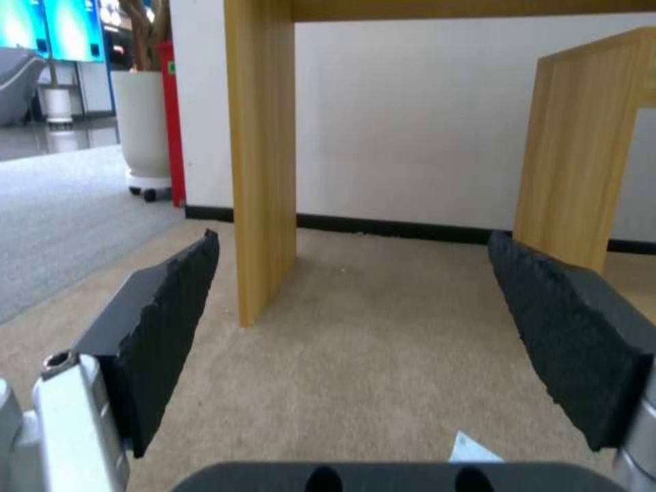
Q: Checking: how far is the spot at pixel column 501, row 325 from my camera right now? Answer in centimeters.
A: 80.6 centimeters
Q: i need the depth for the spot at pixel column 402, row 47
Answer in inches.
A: 47.4 inches
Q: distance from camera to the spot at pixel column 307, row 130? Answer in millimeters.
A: 1327 millimeters
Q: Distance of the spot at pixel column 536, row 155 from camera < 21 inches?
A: no
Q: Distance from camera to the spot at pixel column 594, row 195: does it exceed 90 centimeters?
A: no
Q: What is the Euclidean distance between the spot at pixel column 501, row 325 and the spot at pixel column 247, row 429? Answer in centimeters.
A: 61.5 centimeters
